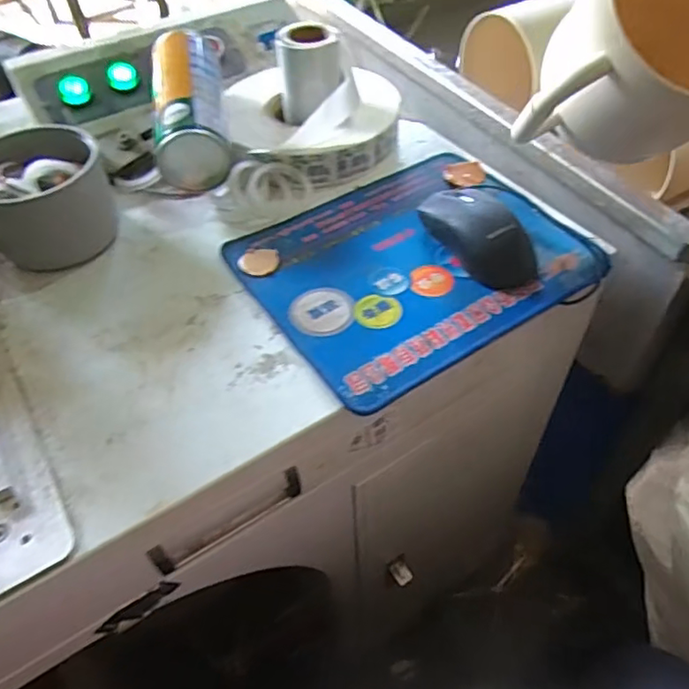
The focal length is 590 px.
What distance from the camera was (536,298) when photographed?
1.488 ft

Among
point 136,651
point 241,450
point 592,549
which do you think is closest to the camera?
point 241,450

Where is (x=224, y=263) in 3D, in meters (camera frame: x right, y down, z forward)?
(-0.099, -0.067, 0.486)

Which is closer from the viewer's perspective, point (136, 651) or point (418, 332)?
point (418, 332)

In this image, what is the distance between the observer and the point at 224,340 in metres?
0.437

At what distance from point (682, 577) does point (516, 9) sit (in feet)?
1.986

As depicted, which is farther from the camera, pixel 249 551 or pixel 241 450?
pixel 249 551

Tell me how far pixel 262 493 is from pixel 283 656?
2.199ft

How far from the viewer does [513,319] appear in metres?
0.444

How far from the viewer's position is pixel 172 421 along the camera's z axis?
391 millimetres

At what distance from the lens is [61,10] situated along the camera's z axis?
1.936m

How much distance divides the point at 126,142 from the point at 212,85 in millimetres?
104

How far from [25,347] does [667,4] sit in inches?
21.80

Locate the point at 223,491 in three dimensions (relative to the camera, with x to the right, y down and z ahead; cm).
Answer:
(-7.7, 9.4, 37.4)

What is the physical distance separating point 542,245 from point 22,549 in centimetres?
42.8

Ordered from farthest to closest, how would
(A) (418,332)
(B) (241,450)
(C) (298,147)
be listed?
(C) (298,147)
(A) (418,332)
(B) (241,450)

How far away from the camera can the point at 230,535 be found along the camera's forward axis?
1.385ft

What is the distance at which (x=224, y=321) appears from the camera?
17.70 inches

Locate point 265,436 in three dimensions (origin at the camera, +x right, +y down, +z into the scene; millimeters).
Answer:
(-52, 60, 383)

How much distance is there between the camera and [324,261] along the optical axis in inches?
19.12

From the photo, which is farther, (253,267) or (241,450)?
(253,267)

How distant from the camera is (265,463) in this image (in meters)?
0.382

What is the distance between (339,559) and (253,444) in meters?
0.251
